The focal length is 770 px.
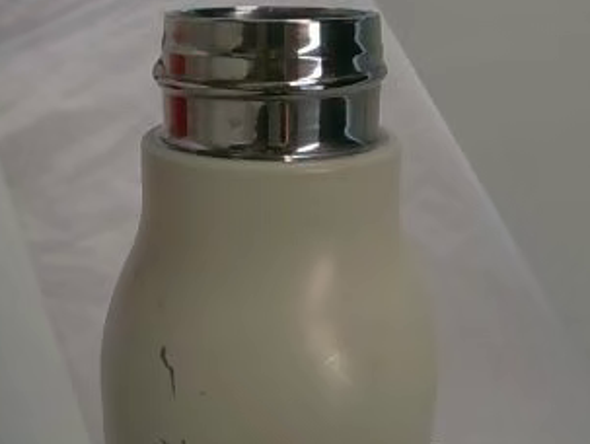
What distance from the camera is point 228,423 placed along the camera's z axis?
0.132 m

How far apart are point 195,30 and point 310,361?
5.8 centimetres

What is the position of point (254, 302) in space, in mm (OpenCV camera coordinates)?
(-7, 14, 128)

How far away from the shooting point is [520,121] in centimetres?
83.6

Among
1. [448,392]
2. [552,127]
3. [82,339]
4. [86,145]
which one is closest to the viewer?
[448,392]

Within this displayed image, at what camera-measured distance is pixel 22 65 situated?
624 mm

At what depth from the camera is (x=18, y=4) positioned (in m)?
0.641

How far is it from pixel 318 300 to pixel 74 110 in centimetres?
51.9

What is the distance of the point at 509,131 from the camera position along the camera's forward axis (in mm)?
838

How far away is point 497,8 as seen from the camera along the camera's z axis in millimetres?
868

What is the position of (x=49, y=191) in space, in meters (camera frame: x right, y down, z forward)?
(-0.191, -0.024, 0.585)

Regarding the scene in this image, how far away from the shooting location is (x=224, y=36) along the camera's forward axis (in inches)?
4.83

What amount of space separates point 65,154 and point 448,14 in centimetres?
49.6

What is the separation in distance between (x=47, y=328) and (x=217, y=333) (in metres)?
0.376

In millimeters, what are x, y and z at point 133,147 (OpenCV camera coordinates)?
(-126, -58, 590)

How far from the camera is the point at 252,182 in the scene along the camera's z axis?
0.125m

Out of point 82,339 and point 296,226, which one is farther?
point 82,339

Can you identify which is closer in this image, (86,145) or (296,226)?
(296,226)

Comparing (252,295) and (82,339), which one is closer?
(252,295)

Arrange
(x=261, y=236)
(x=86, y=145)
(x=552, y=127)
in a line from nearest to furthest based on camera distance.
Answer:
(x=261, y=236)
(x=86, y=145)
(x=552, y=127)

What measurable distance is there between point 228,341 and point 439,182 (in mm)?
444

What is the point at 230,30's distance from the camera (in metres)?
0.122

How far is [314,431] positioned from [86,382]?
438 mm
